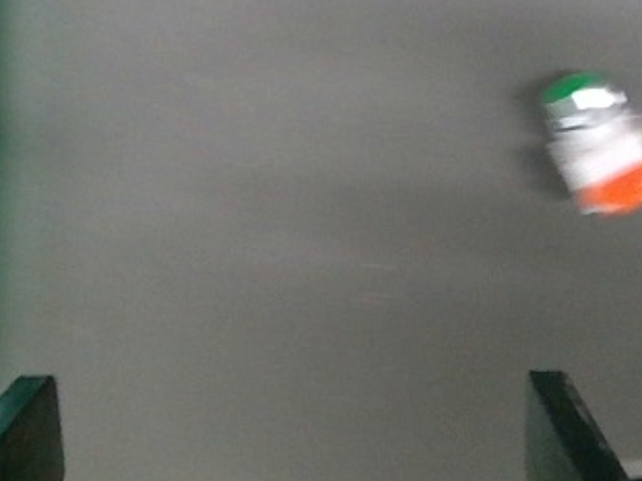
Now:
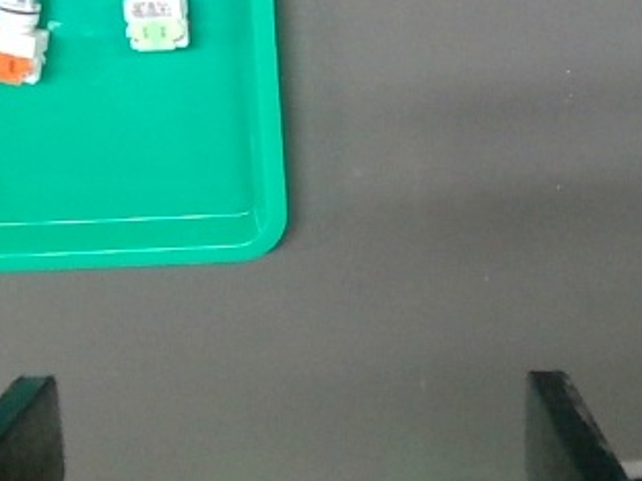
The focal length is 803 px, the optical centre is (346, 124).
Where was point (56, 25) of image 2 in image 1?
out of view
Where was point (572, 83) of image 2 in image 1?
[376, 281]
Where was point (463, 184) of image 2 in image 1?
[210, 373]
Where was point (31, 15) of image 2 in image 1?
out of view
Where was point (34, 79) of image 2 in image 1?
out of view
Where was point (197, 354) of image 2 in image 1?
out of view
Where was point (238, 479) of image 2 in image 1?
out of view
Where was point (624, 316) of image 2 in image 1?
out of view
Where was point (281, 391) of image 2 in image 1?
out of view
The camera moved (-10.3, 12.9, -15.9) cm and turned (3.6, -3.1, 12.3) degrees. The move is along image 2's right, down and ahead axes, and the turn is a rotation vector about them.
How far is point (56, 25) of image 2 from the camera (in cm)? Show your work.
Same point in image 1: out of view, so can't triangulate
Depth by eye: about 54.7 cm
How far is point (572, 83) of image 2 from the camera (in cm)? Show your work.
Same point in image 1: (376, 281)
Lens distortion: small
Corrected for the turn = (376, 281) rotated by (-3.6, 3.1, -12.3) degrees = (459, 320)
Shift in y = 320 - 83 = 237 px
Pixels from centre = 320 - 124 = 196 px
Depth = (focal length * move down - pixels from centre * move ahead) / shift = (803 * 12.9 - 196 * (-15.9)) / 237 = (10358.7 - (-3116.4)) / 237 = 13475.1 / 237 = 56.9 cm
